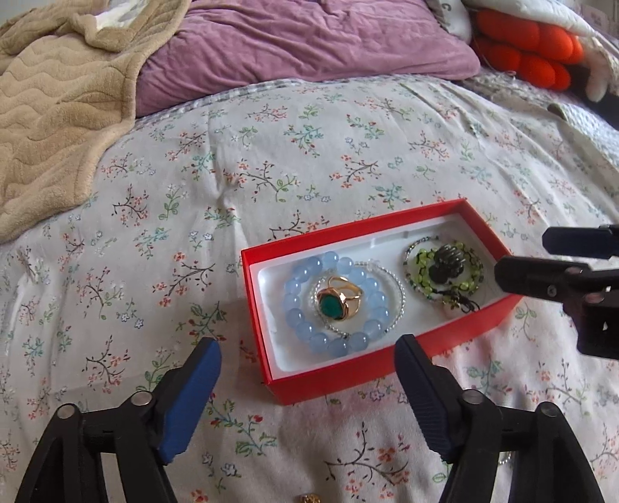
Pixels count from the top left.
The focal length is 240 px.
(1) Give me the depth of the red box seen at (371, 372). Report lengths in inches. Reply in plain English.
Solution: 6.2 inches, roughly.
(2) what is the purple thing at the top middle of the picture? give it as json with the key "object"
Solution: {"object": "pillow"}
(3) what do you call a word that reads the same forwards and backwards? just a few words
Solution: a palindrome
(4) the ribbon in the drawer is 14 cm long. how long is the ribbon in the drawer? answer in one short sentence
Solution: the ribbon is 14 cm long.
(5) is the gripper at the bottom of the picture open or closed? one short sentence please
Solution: the gripper is open.
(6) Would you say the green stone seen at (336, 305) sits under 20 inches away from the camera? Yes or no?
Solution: yes
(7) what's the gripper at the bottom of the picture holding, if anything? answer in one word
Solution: nothing
